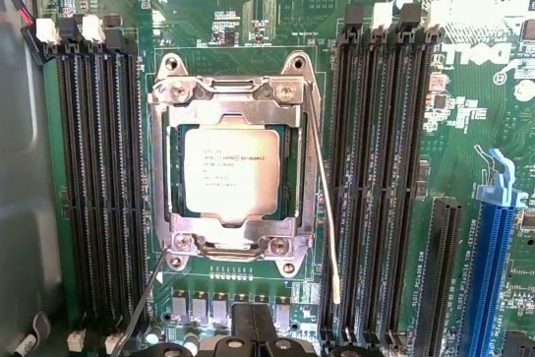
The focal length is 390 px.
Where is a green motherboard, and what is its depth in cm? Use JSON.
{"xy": [203, 28], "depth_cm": 16.9}
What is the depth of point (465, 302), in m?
0.183
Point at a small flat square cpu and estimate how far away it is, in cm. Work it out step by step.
Position in the image: (231, 170)
Endpoints: (184, 176), (279, 176)
Span in the image = 279 - 184 = 95 px
Physical span ≈ 4.3 cm
Depth = focal length · physical span / span in the image = 390 · 4.3 / 95 = 17.7 cm
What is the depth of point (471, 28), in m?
0.156
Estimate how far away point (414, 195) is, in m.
0.172
